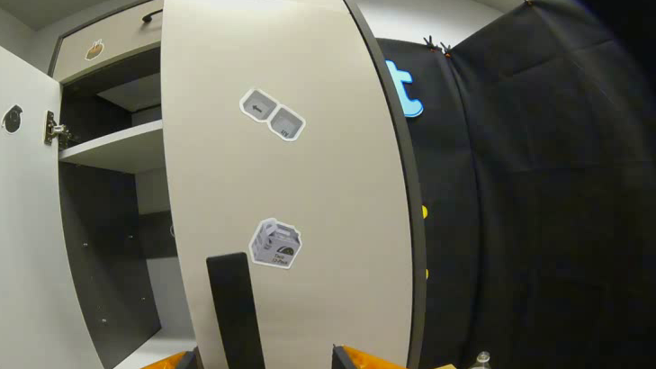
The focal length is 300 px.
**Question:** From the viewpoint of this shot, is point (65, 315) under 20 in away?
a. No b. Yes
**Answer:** b

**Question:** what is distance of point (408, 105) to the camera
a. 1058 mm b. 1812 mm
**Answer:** a

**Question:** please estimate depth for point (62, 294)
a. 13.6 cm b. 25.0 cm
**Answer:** b

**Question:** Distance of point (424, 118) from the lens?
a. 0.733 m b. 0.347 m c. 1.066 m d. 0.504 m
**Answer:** c

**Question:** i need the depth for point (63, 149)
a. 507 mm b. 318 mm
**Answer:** b

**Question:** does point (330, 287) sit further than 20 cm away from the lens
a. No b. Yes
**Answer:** b

